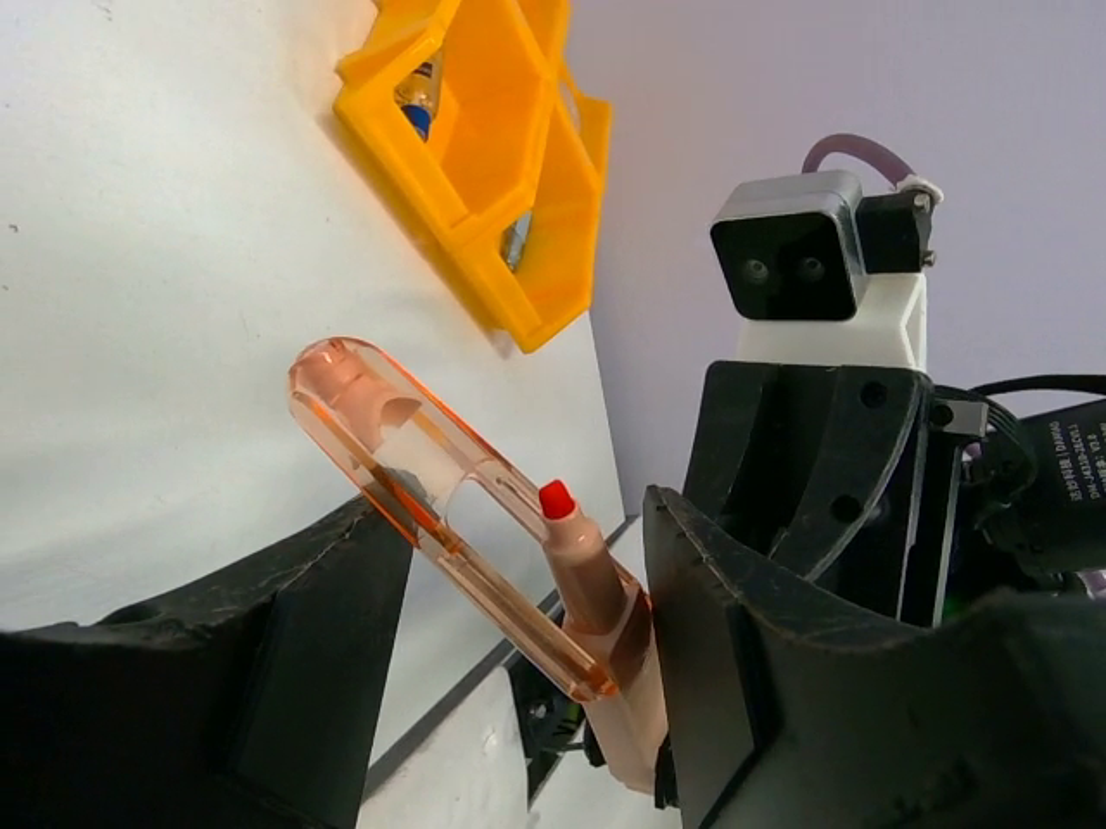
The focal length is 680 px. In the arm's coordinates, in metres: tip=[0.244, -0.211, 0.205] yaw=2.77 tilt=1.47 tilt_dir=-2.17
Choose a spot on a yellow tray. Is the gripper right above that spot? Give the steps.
Yellow tray: at (515, 145)
Spot straight below the gripper: (6, 571)
Error right in the image ≈ 0.186 m
Error up in the image ≈ 0.341 m
Image right, in the arm's axes = (cos(yaw), sin(yaw)) = (cos(2.77), sin(2.77)) = (-0.932, 0.363)
Image up, in the arm's axes = (-sin(yaw), cos(yaw)) = (-0.363, -0.932)
Move = error right · image right + error up · image up = 0.186 · (-0.932, 0.363) + 0.341 · (-0.363, -0.932) = (-0.297, -0.250) m
Goal = tip + move = (0.244, -0.211) + (-0.297, -0.250) = (-0.053, -0.461) m
Distance to move = √((-0.297)² + (-0.250)²) = 0.388 m
Lined up (within 0.02 m)? 0.388 ≥ 0.02, so no
